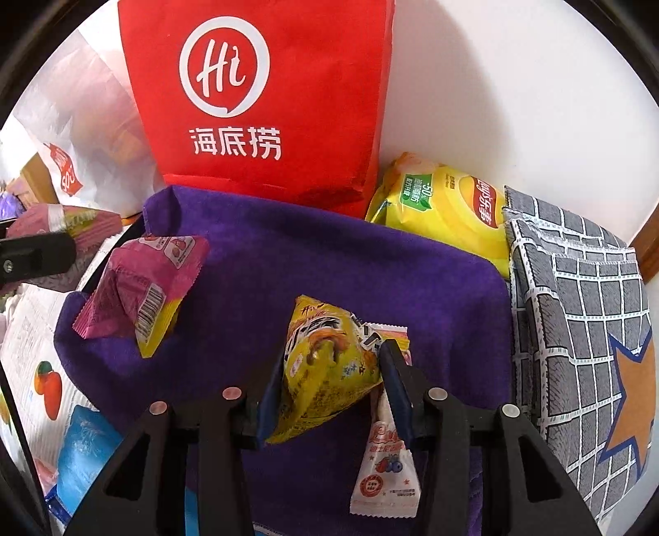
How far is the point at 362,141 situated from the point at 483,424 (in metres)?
0.162

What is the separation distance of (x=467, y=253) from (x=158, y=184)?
34.0 centimetres

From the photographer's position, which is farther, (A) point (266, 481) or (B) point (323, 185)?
(B) point (323, 185)

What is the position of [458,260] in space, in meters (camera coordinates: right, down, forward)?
(0.095, -0.015, 0.178)

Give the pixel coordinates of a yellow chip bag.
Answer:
(445, 210)

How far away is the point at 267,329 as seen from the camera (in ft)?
0.562

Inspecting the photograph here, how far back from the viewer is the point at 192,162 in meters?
0.196

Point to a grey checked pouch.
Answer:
(576,313)

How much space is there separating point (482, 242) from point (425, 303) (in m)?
0.080

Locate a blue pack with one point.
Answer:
(82, 450)

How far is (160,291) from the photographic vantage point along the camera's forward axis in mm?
138

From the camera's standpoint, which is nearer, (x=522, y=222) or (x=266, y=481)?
(x=266, y=481)

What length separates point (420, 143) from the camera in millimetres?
234

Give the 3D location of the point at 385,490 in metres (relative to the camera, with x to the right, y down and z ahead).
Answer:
(0.026, 0.105, 0.094)

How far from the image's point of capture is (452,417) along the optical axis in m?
0.062

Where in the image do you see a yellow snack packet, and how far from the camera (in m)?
(325,363), 0.085 m

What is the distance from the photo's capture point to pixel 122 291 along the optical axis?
0.120 metres

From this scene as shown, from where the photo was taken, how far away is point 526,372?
14.1 cm

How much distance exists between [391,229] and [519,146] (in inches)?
7.55

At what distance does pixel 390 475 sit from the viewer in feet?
0.327

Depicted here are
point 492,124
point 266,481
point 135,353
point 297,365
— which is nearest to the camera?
point 297,365
